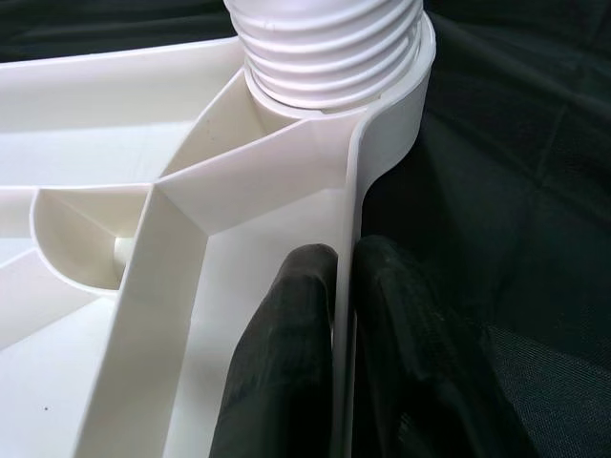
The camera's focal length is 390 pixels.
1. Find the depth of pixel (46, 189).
Its depth is about 14.6 centimetres.
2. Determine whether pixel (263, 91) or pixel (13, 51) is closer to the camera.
Should be pixel (263, 91).
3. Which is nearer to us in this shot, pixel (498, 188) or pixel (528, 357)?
Pretty sure it's pixel (528, 357).
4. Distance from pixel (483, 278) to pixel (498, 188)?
About 3.7 centimetres, straight-line.
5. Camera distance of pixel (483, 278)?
It's about 12.6 centimetres away.
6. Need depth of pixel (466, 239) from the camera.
The camera is 13.4 centimetres from pixel (466, 239).
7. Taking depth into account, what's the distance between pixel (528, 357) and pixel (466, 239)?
It's about 4.1 centimetres.
